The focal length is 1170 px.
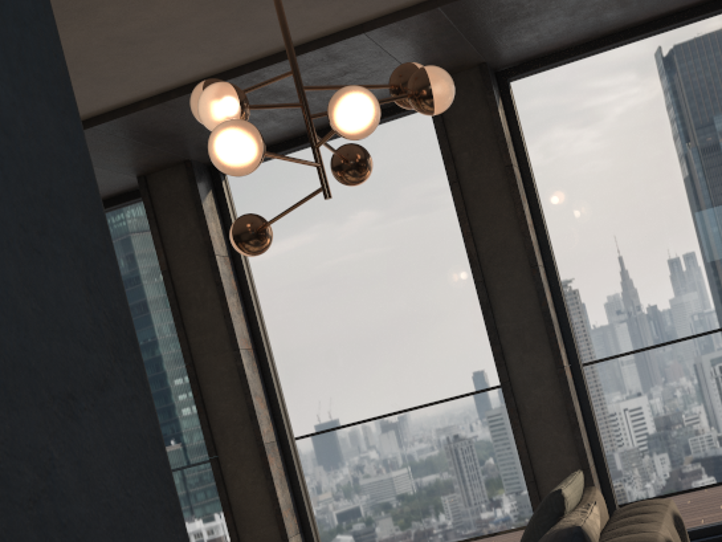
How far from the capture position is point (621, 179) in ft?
22.6

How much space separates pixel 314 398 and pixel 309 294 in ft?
2.14

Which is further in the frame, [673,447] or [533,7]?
[673,447]

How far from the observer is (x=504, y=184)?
6827 millimetres

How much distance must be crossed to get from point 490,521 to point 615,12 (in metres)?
3.03

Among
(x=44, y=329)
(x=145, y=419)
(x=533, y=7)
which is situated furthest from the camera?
(x=533, y=7)

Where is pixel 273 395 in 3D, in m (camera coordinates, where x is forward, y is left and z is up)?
(7.44, 0.55, -0.79)

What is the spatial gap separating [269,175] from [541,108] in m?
1.76

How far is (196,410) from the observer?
731 cm

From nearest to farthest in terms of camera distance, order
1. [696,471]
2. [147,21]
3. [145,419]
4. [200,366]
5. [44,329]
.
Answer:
[44,329] < [145,419] < [147,21] < [696,471] < [200,366]

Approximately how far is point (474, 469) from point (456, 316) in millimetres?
949

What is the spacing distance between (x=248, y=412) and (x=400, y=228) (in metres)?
1.47

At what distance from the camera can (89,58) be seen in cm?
546

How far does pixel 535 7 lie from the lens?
6.11 meters

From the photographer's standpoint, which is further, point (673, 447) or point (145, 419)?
point (673, 447)

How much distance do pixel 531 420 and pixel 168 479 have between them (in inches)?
240

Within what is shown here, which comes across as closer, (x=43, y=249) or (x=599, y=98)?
(x=43, y=249)

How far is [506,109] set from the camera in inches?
279

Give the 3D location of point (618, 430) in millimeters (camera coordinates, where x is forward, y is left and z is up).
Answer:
(6816, -1525, -938)

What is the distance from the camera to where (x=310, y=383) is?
7412 millimetres

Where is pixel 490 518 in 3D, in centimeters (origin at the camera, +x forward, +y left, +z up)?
(702, -79, -151)

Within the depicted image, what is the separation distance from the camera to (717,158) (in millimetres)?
6732

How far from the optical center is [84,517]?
2.15ft
